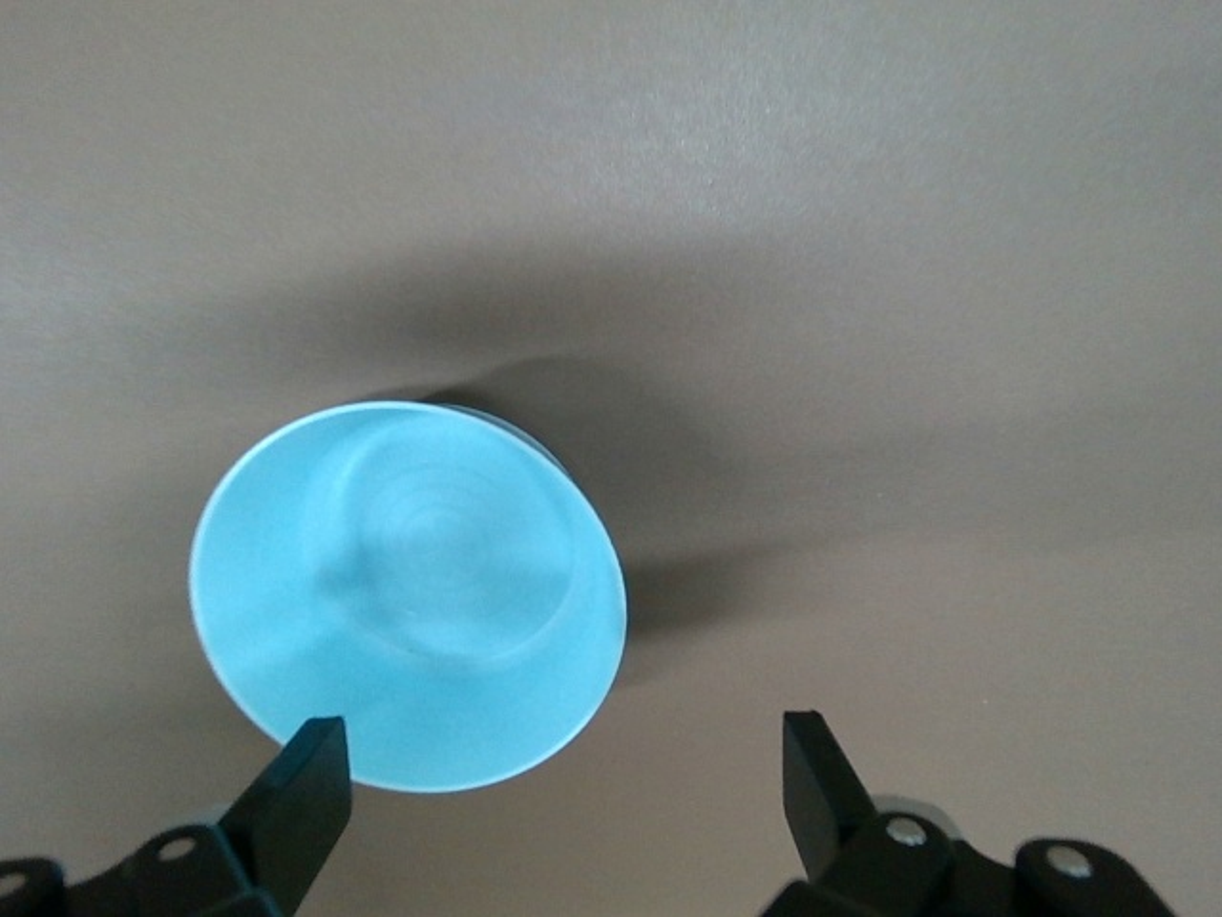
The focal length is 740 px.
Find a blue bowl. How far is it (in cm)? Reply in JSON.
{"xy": [405, 572], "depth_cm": 25.6}
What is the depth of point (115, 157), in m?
0.219
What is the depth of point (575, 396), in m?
0.239
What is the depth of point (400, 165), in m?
0.218
